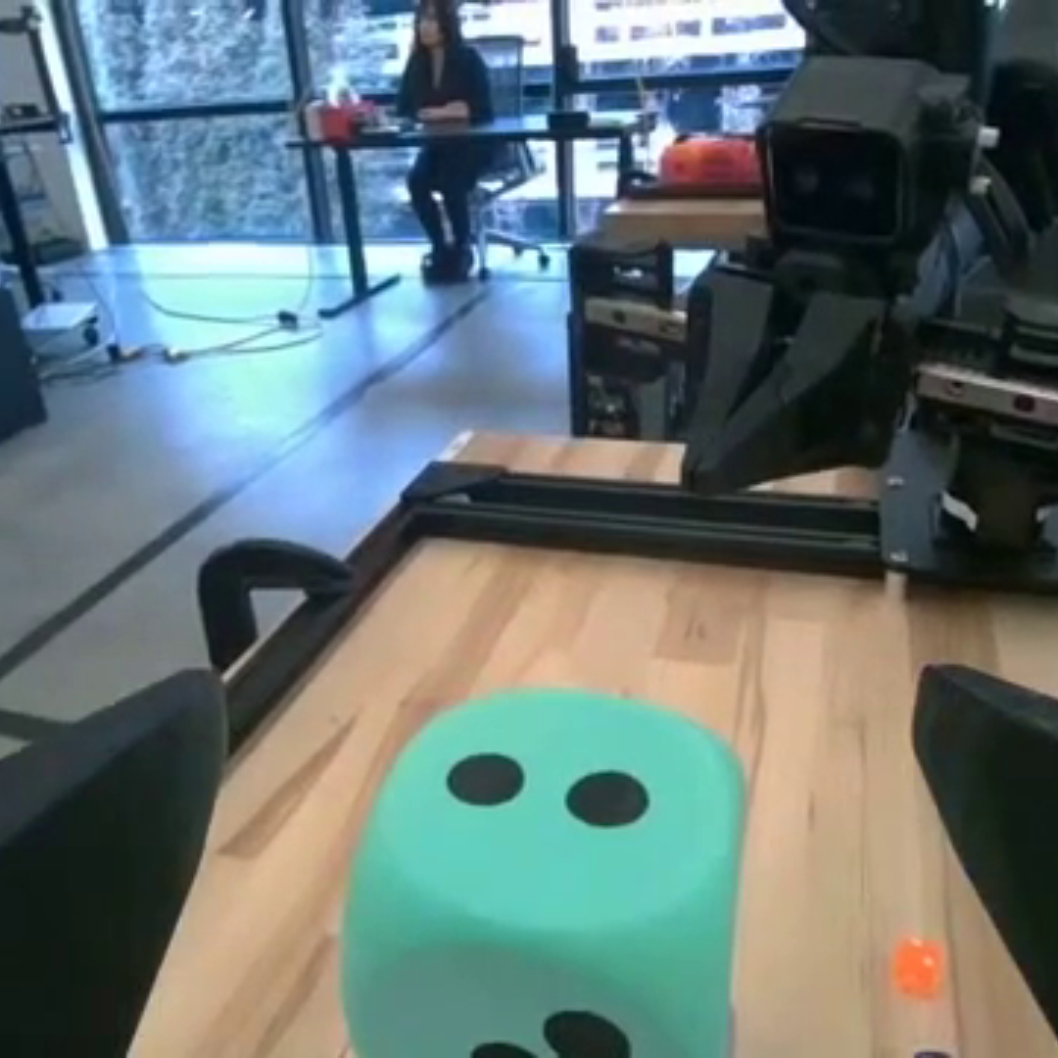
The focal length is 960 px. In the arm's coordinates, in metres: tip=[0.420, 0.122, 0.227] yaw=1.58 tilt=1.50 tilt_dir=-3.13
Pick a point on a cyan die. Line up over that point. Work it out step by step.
Cyan die: pixel (536, 877)
Where the gripper would land: below the image
Offset right in the image ~ -0.009 m
Offset up in the image ~ 0.051 m
Image right, in the arm's axes = (cos(yaw), sin(yaw)) = (cos(1.58), sin(1.58)) = (-0.009, 1.000)
Image up, in the arm's axes = (-sin(yaw), cos(yaw)) = (-1.000, -0.009)
Move = offset right * image right + offset up * image up = -0.009 * (-0.009, 1.000) + 0.051 * (-1.000, -0.009) = (-0.051, -0.009) m
Goal = tip + move = (0.420, 0.122) + (-0.051, -0.009) = (0.369, 0.113) m
Distance to move = sqrt((-0.051)**2 + (-0.009)**2) = 0.052 m
Already lined up (within 0.02 m)? 0.052 >= 0.02, so no
